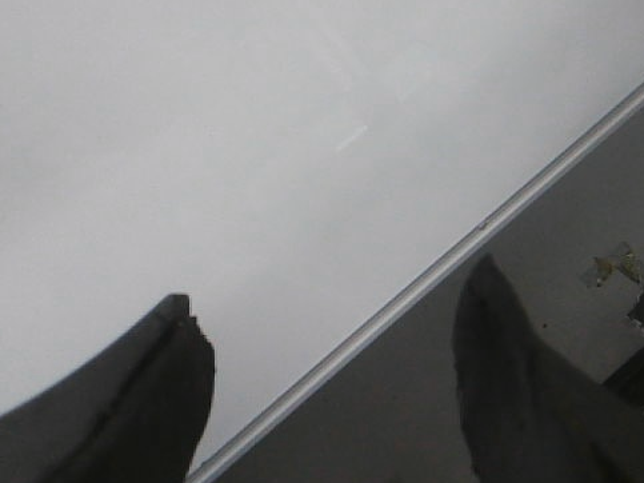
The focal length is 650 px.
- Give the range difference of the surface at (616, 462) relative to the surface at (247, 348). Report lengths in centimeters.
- about -33.2 cm
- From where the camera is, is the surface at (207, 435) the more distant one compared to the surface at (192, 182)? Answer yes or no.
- yes
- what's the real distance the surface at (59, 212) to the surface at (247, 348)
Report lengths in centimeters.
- about 14.5 cm
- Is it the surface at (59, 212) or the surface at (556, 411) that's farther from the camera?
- the surface at (59, 212)
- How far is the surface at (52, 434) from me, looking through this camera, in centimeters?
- about 7.5 cm
